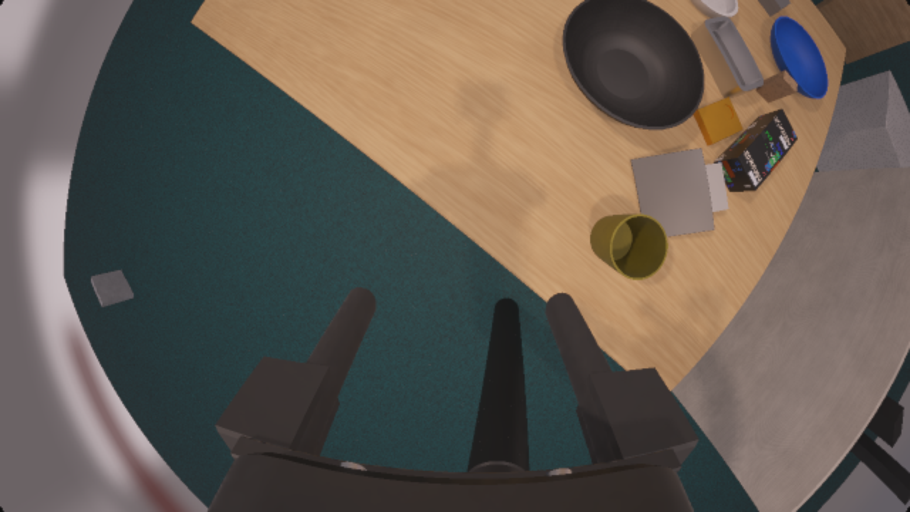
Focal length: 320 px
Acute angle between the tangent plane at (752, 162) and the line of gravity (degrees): 89
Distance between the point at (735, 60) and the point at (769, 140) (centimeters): 12.2
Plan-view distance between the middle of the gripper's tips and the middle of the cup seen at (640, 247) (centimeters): 13.3
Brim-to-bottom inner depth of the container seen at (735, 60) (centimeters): 3.3
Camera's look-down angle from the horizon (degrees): 78
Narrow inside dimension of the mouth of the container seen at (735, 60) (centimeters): 4.4
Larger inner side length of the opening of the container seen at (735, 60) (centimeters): 8.5
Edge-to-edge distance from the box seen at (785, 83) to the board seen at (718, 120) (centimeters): 7.2
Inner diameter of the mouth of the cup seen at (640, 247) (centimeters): 5.3
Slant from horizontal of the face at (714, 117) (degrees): 1
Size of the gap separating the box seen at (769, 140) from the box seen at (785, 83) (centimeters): 3.5
